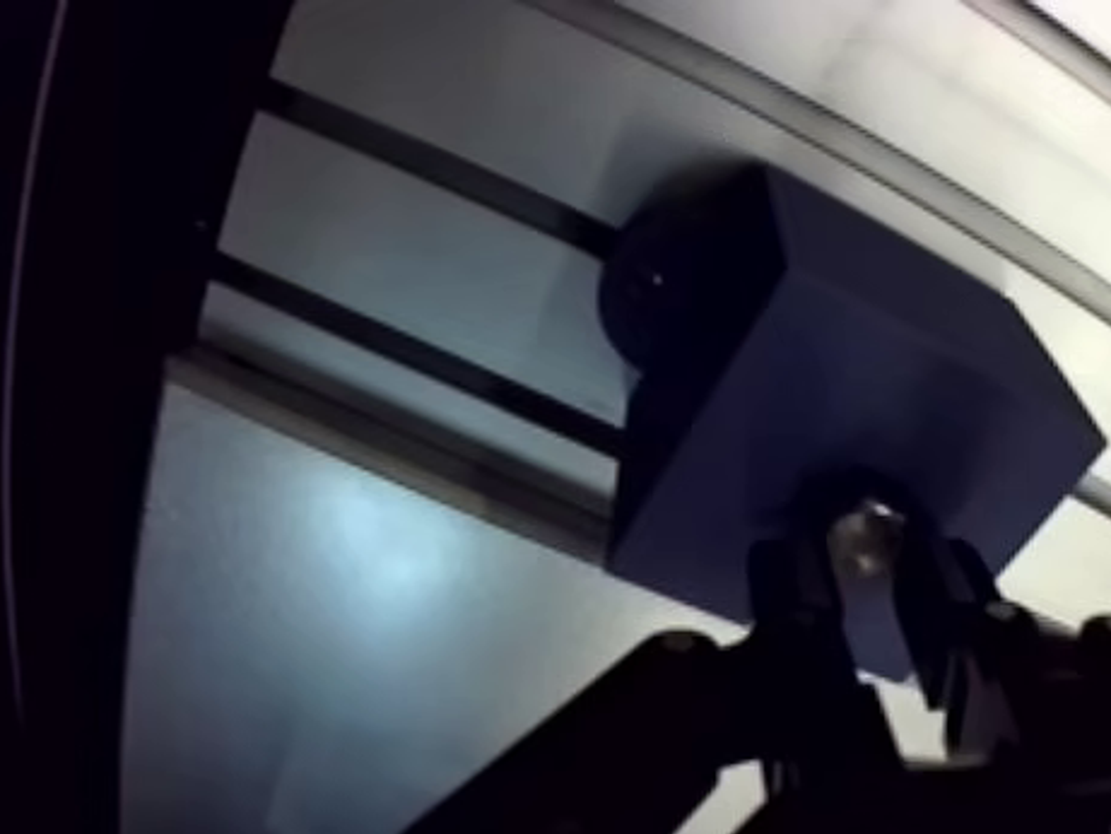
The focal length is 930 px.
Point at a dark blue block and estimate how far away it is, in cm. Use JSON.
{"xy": [839, 360], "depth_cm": 16.4}
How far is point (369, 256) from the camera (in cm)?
22.3
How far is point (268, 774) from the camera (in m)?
0.306
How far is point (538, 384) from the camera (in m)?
0.242
